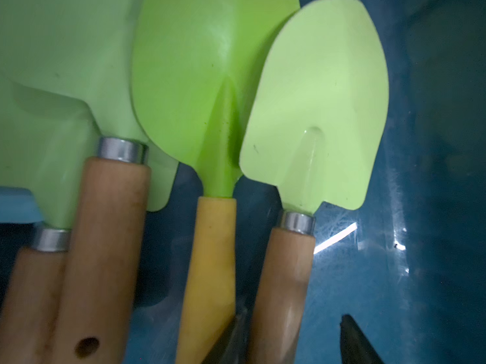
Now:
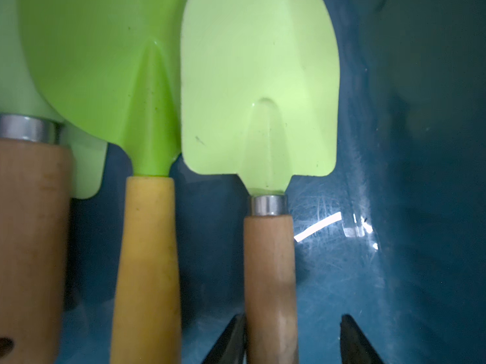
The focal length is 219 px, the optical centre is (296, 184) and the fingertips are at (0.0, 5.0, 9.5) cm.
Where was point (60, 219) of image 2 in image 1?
[139, 232]
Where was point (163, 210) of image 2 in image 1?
[229, 229]
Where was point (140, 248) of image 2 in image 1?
[209, 262]
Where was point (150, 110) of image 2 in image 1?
[224, 138]
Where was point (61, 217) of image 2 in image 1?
[140, 230]
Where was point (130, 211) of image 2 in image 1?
[202, 228]
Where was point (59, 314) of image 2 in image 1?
[129, 316]
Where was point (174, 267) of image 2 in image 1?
[233, 280]
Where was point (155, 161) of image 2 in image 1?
[223, 184]
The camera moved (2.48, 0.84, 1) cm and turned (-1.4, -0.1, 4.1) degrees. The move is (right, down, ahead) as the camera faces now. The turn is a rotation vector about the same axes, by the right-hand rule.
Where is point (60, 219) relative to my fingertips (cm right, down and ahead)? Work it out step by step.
Same point in image 1: (139, 232)
Lens distortion: small
Corrected for the turn = (139, 232) rotated by (1.4, 0.1, -4.1) degrees = (144, 237)
Disparity in x = 144 - 60 = 84 px
Pixels from centre = 144 - 296 = -152 px
Depth = (focal length * move right - pixels from centre * move ahead) / disparity = (219 * 2.48 - (-152) * 1) / 84 = (543.12 - (-152)) / 84 = 695.12 / 84 = 8.3 cm
Right of the camera = (x - centre x) * depth / focal length = (60 - 296) * 8.3 / 219 = -8.9 cm
Down from the camera = (y - centre y) * depth / focal length = (219 - 184) * 8.3 / 219 = 1.3 cm
Offset = (right, down, depth) - fingertips = (-8.9, 1.3, 8.3) - (0.0, 5.0, 9.5) = (-8.9, -3.7, -1.2) cm
Between the fingers? no
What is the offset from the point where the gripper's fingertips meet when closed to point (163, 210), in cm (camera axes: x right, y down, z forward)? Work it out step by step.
Same point in image 1: (229, 229)
Lens distortion: small
Corrected for the turn = (229, 229) rotated by (1.4, 0.1, -4.1) degrees = (233, 228)
Disparity in x = 233 - 163 = 70 px
Pixels from centre = 233 - 296 = -63 px
Depth = (focal length * move right - pixels from centre * move ahead) / disparity = (219 * 2.48 - (-63) * 1) / 70 = (543.12 - (-63)) / 70 = 606.12 / 70 = 8.7 cm
Right of the camera = (x - centre x) * depth / focal length = (163 - 296) * 8.7 / 219 = -5.3 cm
Down from the camera = (y - centre y) * depth / focal length = (210 - 184) * 8.7 / 219 = 1.0 cm
Offset = (right, down, depth) - fingertips = (-5.3, 1.0, 8.7) - (0.0, 5.0, 9.5) = (-5.3, -4.0, -0.8) cm
Between the fingers? no
